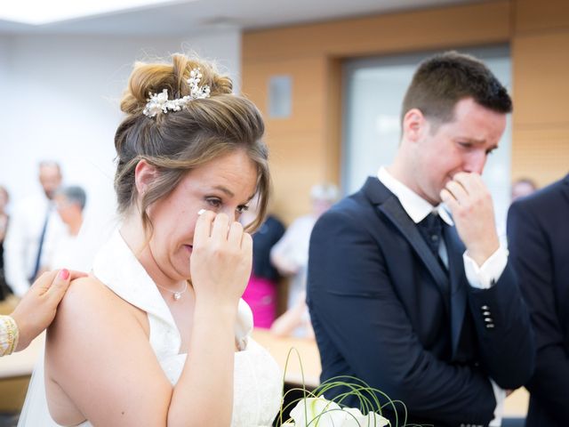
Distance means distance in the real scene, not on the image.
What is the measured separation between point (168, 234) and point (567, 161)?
5.69 metres

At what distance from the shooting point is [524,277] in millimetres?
2086

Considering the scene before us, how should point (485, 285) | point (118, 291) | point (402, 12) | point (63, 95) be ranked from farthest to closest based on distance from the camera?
point (63, 95) > point (402, 12) > point (485, 285) > point (118, 291)

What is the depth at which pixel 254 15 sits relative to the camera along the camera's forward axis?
7816 mm

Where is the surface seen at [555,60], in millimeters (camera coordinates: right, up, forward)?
(2360, 1329, 6480)

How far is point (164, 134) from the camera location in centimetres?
157

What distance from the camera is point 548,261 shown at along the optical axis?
2074 millimetres

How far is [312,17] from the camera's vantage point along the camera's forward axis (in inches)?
306

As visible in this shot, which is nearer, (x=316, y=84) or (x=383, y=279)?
(x=383, y=279)

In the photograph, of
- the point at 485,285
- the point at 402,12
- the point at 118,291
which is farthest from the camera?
the point at 402,12

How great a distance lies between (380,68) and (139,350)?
674 centimetres

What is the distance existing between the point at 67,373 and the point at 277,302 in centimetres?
675

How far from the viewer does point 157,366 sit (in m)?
1.36

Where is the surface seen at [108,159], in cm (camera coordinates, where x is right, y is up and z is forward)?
(-224, 68, 942)

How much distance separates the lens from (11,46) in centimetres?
948

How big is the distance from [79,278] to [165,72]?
21.1 inches

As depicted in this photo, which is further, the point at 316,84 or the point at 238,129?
the point at 316,84

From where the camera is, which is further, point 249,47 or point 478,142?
point 249,47

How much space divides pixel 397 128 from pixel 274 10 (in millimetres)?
1754

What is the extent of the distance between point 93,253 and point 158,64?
0.58m

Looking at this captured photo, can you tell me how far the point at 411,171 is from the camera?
6.91 ft

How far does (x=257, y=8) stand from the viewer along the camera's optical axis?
24.6 feet

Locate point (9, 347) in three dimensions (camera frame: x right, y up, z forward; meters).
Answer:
(-0.52, -0.25, 1.40)
